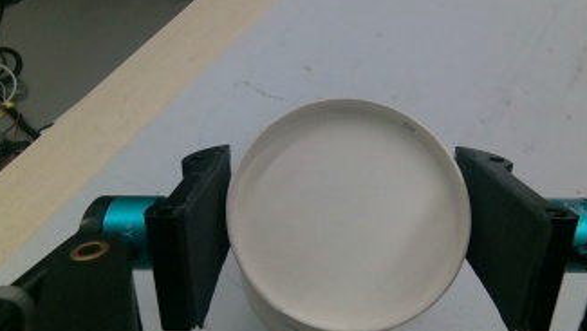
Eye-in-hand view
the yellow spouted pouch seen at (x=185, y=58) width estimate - Not in this picture.
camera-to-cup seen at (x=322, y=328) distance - 6.9 cm.
